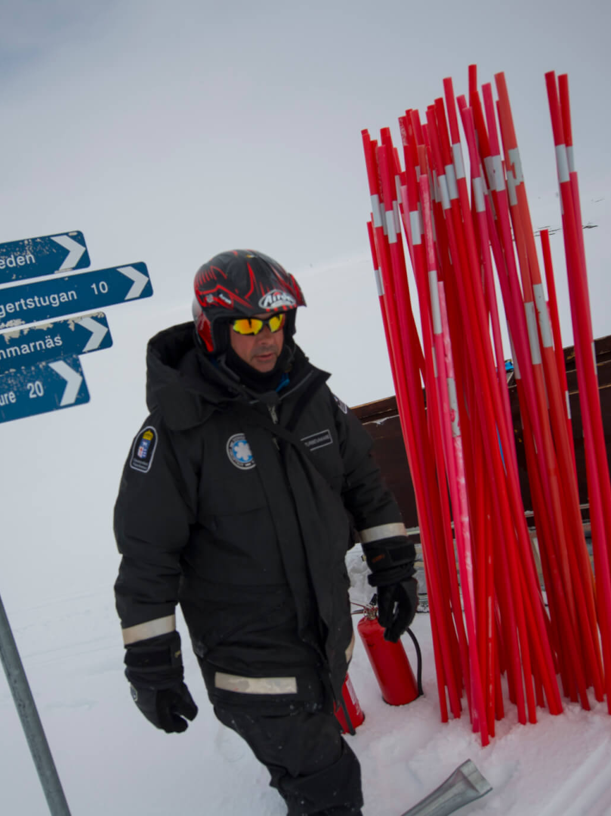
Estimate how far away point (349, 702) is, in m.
2.643
